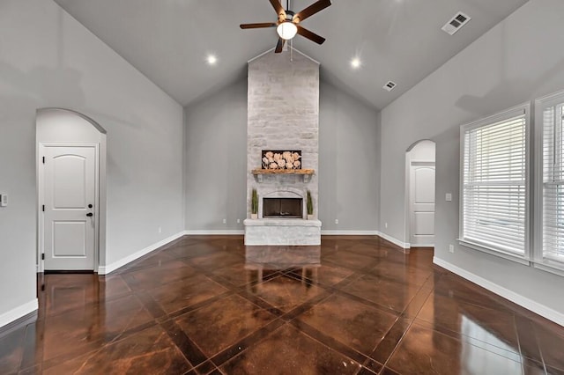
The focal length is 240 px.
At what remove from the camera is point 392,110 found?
5.84 m

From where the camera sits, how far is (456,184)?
3.86 metres

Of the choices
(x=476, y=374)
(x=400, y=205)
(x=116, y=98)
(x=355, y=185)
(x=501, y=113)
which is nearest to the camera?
(x=476, y=374)

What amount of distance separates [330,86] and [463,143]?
3.95m

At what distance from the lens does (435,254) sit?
14.1 feet

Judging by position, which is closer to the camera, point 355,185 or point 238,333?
point 238,333

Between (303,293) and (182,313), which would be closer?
(182,313)

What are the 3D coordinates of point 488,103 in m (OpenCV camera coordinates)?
(2.82, -1.15, 3.26)

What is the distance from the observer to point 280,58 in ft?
19.6

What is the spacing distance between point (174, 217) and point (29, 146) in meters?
3.64

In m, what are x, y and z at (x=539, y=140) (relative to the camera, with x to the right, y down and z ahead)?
(2.83, -0.52, 2.62)

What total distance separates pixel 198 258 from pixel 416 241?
4.76 m

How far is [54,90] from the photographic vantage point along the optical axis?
9.34ft

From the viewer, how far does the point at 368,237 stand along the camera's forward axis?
638cm

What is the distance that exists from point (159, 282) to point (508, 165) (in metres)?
4.89

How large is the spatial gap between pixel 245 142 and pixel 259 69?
188 centimetres

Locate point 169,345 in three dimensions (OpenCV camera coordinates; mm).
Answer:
(-953, 1341, 2023)

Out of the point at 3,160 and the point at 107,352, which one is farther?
the point at 3,160

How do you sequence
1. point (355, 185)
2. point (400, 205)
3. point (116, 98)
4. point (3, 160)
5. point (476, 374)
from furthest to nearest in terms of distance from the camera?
point (355, 185)
point (400, 205)
point (116, 98)
point (3, 160)
point (476, 374)

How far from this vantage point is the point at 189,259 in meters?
4.45

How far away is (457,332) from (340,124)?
5396mm

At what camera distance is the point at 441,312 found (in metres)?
2.60

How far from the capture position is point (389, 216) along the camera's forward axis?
6.00 metres
